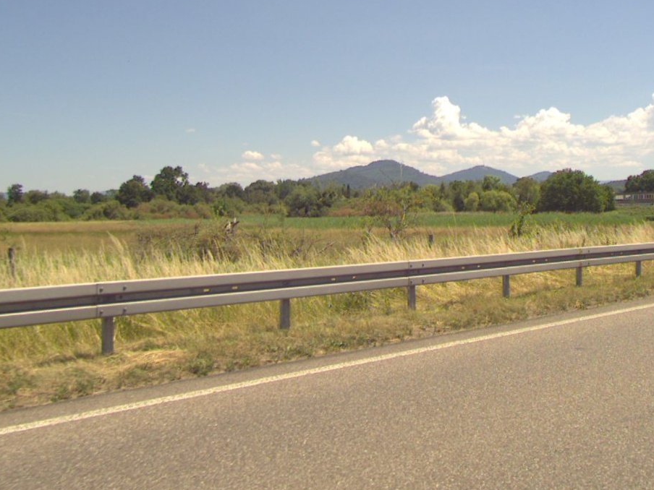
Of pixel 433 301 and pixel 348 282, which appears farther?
pixel 433 301

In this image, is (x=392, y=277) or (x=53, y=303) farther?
(x=392, y=277)

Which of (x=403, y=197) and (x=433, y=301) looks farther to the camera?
(x=403, y=197)

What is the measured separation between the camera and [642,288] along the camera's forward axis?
37.8 feet

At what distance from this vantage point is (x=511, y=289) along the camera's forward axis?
1121 centimetres

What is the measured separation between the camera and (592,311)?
9642mm

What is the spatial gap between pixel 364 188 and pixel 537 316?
16.4 m

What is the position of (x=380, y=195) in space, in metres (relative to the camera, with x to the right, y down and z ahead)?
(1.91, -1.72, 25.45)

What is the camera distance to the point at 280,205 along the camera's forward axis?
2784 centimetres

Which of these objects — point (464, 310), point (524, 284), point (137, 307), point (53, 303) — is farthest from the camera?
point (524, 284)

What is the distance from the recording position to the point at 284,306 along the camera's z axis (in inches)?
379

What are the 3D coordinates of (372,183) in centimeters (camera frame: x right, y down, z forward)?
(161, -209, 2536)

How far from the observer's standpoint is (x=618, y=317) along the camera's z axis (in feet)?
29.7

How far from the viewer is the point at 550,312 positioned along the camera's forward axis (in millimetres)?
9548

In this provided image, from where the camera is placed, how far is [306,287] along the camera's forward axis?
7.81 metres

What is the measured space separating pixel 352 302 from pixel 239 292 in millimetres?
3563

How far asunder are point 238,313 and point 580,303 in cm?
477

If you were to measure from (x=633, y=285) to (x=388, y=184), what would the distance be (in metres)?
14.7

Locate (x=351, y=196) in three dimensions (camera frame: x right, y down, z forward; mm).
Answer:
(869, -1631, 25010)

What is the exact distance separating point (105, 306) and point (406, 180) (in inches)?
791

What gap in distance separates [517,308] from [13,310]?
6188 millimetres

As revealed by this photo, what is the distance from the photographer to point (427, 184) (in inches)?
1024

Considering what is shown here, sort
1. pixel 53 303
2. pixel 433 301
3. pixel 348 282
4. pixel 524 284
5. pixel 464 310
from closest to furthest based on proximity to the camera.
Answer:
pixel 53 303
pixel 348 282
pixel 464 310
pixel 433 301
pixel 524 284
